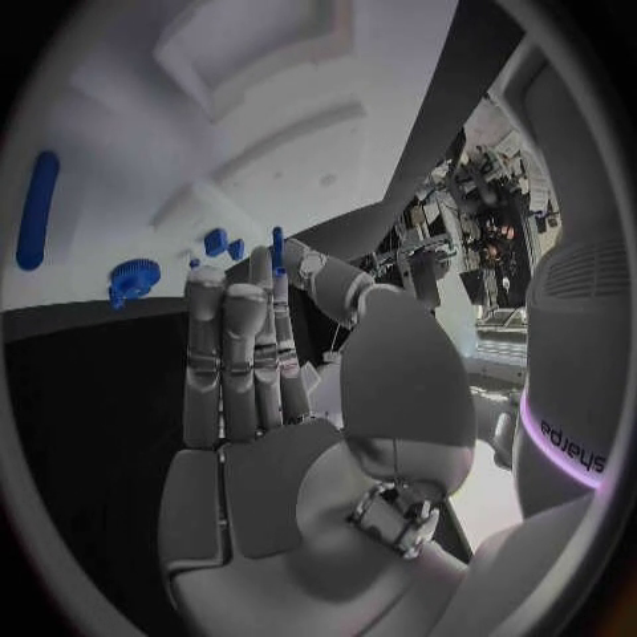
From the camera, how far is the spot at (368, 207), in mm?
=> 251 millimetres or so.
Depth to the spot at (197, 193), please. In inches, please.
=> It's about 4.2 inches away.
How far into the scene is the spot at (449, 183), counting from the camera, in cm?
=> 150.9 centimetres or so.
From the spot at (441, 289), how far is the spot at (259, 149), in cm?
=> ~334.2 centimetres
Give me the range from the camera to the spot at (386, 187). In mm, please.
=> Estimated at 200 millimetres.
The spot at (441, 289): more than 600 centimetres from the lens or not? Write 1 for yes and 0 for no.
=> 0
